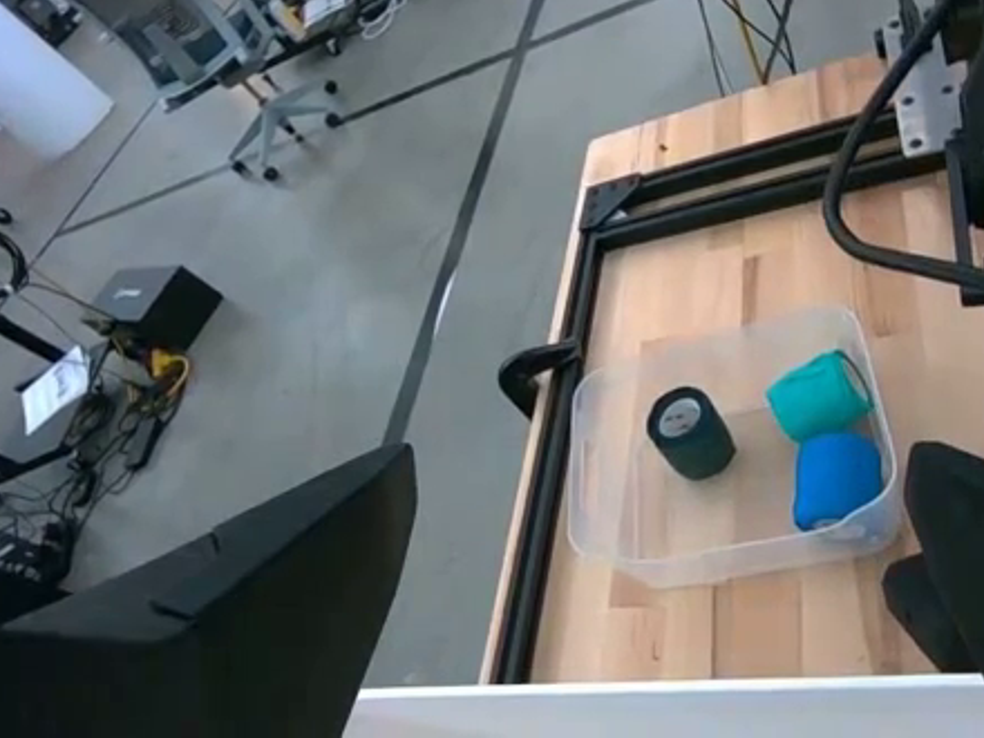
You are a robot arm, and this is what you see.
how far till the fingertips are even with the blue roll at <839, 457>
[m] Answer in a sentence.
Projected onto the approach axis, the distance from the fingertips to the blue roll at <839, 457> comes to 0.281 m.

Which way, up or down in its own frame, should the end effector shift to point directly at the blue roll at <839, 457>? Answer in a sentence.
To aim directly at the blue roll at <839, 457>, the end effector must shift, in its own frame, down.

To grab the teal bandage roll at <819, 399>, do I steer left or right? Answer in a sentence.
With the gripper as reference, the teal bandage roll at <819, 399> sits to the right.

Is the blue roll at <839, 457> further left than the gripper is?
No

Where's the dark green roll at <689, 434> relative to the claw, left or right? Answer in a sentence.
To grasp the dark green roll at <689, 434>, the jaws have to slide right.

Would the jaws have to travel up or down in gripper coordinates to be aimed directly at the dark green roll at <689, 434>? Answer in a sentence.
In the gripper's own frame, the vertical direction toward the dark green roll at <689, 434> is down.

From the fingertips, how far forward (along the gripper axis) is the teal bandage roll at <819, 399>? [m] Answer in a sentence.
In the pointing direction, the distance still to close between the jaws and the teal bandage roll at <819, 399> is 0.312 m.

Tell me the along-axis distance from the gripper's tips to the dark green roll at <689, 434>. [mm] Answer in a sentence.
The fingertips would draw level with the dark green roll at <689, 434> after a forward move of 334 mm.

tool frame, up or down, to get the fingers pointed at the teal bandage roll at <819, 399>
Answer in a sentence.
In the tool frame, pointing straight at the teal bandage roll at <819, 399> requires the gripper to move down.

